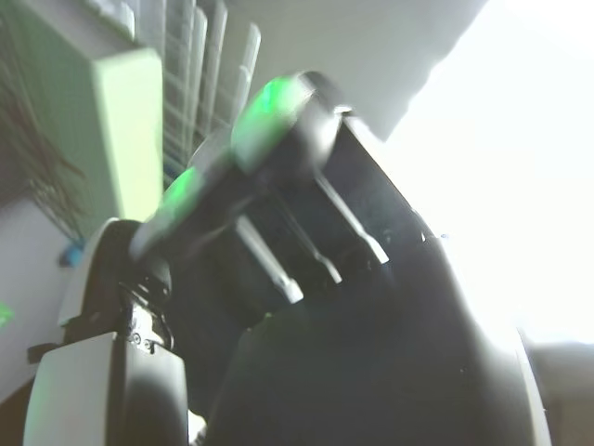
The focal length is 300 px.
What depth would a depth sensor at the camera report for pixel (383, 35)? Measured from the camera, pixel (383, 35) is 32.7 centimeters away.
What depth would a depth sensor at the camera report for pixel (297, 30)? Measured from the camera, pixel (297, 30) is 34.8 centimeters away.
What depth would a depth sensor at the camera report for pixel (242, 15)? Measured from the camera, pixel (242, 15) is 34.7 centimeters away.
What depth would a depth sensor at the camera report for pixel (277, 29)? Measured from the camera, pixel (277, 29) is 35.2 centimeters away.
